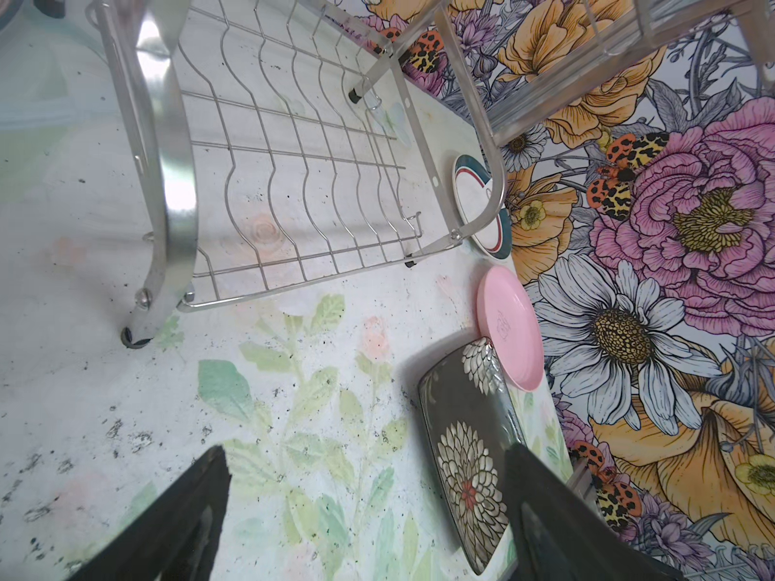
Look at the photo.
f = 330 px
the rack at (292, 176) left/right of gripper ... Left
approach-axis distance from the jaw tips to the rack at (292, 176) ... 11.1 inches
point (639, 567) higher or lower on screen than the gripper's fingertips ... Lower
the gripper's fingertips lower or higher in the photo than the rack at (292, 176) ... Lower
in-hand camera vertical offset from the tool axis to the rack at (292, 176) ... Up 1.0 inches
